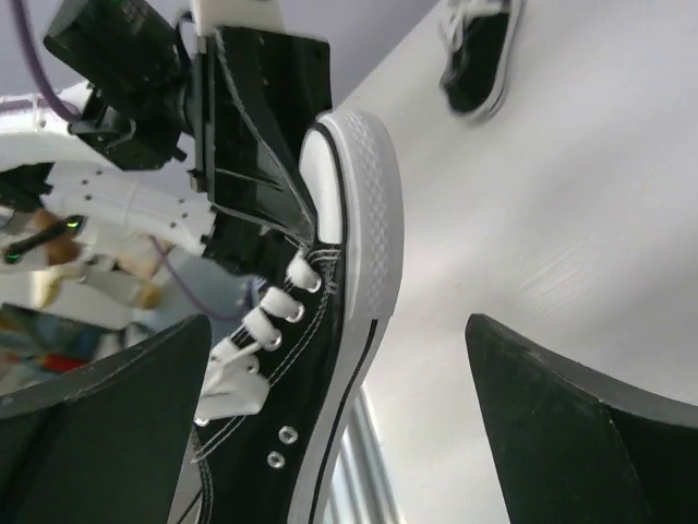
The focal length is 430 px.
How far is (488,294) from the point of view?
42.7cm

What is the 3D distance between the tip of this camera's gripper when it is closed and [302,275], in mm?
58

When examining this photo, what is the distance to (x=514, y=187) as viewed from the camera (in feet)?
1.46

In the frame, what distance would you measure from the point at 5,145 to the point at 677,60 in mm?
611

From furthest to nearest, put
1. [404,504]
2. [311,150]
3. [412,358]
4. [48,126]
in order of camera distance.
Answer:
[412,358], [404,504], [48,126], [311,150]

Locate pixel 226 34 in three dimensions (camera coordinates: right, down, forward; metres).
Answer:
(-0.061, -0.115, 0.212)

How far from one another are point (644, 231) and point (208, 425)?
0.35 meters

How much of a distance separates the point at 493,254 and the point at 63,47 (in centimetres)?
38.6

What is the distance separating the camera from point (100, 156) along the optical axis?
1.184 feet

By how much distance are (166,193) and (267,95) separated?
14.60 inches

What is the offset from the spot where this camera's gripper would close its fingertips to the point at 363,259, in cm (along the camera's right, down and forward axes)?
(1.0, -2.3, 4.2)

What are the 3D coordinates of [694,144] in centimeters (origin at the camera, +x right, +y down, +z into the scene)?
(27.6, -9.6, 33.7)

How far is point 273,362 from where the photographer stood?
20.7cm

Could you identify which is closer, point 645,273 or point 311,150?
point 311,150

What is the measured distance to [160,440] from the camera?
10.7cm

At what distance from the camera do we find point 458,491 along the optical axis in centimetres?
38.1

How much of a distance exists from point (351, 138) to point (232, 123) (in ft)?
0.27

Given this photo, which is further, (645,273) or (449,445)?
(449,445)

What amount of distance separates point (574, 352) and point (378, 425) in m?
0.22

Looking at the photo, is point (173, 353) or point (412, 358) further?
point (412, 358)

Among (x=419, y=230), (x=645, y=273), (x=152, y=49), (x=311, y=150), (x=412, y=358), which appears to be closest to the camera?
(x=311, y=150)

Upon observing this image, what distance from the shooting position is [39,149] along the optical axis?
0.39m

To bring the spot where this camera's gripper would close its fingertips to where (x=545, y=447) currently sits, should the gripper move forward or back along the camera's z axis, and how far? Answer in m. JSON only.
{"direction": "back", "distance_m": 0.057}

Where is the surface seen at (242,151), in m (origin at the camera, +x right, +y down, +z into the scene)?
(-0.060, -0.064, 0.240)

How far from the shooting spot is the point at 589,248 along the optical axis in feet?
1.21

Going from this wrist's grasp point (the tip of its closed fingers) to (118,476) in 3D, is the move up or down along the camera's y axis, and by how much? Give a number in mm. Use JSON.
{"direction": "down", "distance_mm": 23}

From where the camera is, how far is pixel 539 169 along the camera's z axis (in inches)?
16.99
